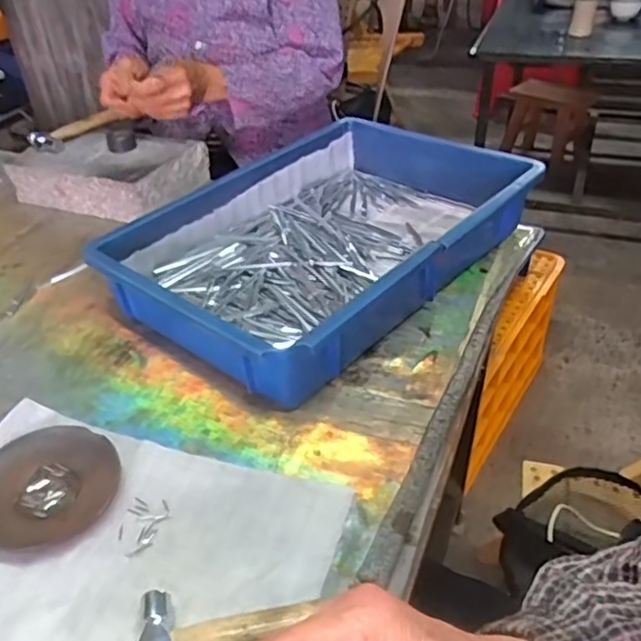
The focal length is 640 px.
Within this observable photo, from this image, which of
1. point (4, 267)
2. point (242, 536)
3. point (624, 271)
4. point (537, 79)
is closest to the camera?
point (242, 536)

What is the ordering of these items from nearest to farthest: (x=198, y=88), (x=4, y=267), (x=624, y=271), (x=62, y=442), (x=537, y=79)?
(x=62, y=442)
(x=4, y=267)
(x=198, y=88)
(x=624, y=271)
(x=537, y=79)

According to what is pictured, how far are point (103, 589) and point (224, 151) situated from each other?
0.79 metres

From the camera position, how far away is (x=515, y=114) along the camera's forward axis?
2.34m

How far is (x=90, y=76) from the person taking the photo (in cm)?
173.3

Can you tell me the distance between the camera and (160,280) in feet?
2.29

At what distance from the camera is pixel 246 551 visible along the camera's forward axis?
43.7 centimetres

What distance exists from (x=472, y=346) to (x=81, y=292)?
432mm

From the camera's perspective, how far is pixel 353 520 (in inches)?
17.85

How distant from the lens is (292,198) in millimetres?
831

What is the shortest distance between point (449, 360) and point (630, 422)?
852 millimetres

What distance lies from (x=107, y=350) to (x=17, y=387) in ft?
0.30

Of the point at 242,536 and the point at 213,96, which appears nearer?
the point at 242,536

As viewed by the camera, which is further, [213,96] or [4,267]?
[213,96]

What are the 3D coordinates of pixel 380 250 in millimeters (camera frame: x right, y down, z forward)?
(67, -78, 735)

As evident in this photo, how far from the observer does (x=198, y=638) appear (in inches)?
14.35

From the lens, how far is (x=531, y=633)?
262 millimetres

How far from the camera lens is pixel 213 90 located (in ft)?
3.09

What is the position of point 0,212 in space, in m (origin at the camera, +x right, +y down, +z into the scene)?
(-0.459, -0.152, 0.907)

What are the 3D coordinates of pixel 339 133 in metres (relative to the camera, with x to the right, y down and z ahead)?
(0.024, -0.245, 0.875)

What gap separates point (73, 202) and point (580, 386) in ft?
3.47

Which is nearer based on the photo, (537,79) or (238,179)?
(238,179)

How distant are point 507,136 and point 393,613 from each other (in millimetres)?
2422
